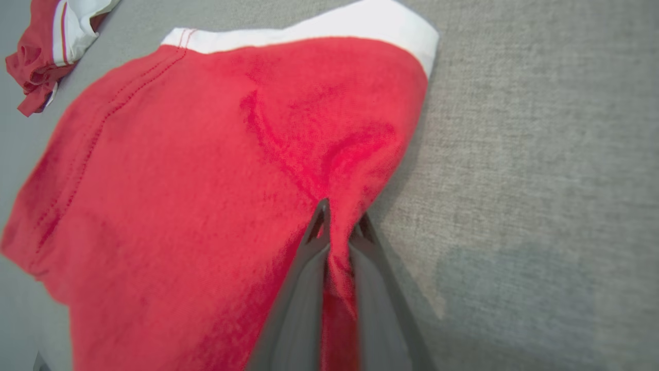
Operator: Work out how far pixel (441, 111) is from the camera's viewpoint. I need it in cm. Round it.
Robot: around 9 cm
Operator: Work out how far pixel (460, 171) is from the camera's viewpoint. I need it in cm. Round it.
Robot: around 9 cm
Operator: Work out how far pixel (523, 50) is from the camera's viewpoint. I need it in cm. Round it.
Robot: around 9 cm
